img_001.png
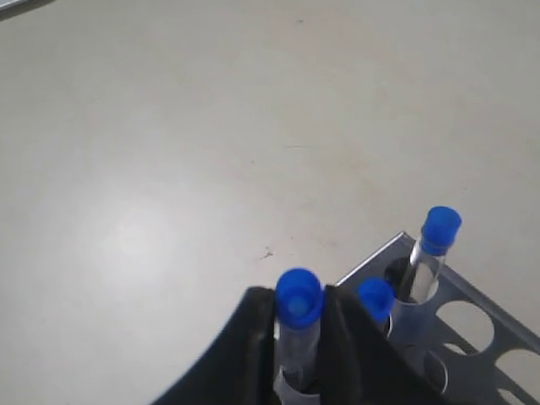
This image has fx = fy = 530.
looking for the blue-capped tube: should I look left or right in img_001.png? right
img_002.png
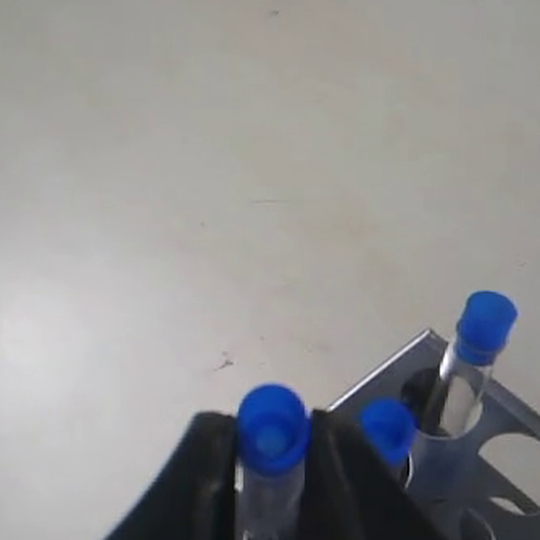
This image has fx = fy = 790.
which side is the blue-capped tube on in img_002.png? right
